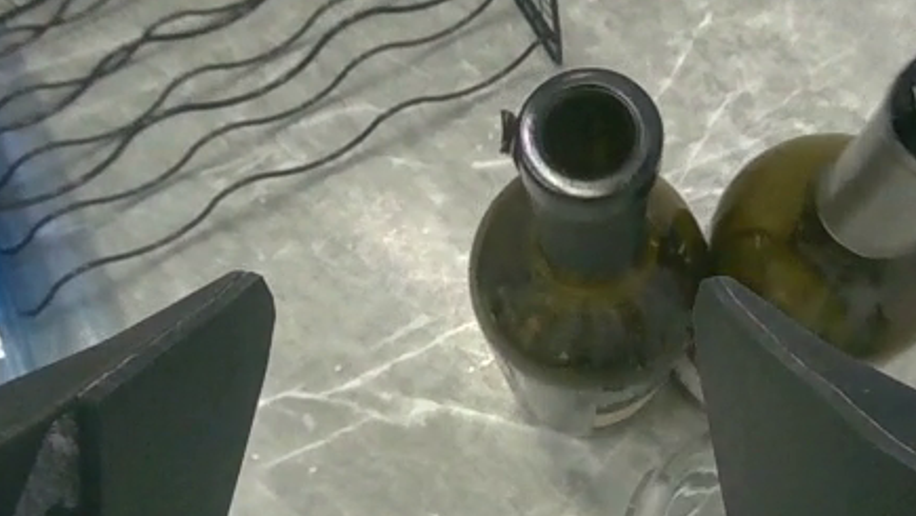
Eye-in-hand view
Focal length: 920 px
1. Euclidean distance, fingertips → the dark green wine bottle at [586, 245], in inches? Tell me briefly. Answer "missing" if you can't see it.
Around 2.4 in to the dark green wine bottle at [586, 245].
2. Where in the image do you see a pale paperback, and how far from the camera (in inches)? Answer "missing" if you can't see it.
missing
